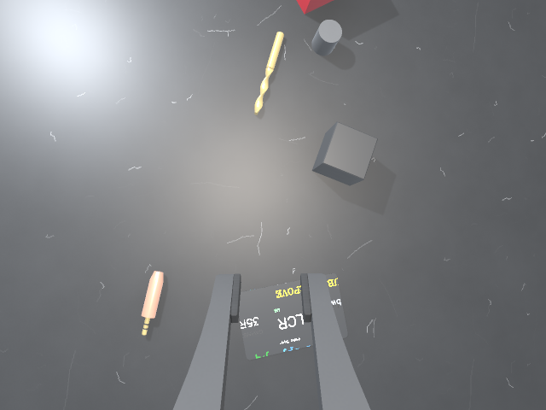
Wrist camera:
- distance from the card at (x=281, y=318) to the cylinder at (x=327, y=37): 233 mm
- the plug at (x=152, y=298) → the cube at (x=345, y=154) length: 185 mm
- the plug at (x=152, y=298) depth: 318 mm
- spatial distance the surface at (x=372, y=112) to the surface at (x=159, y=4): 203 mm
